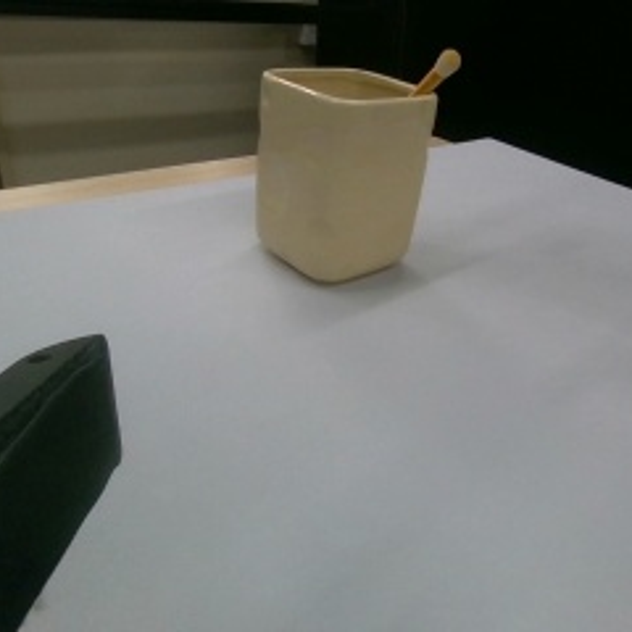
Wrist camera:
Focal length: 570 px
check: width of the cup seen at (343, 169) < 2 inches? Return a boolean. false
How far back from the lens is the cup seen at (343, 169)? 12.0 inches
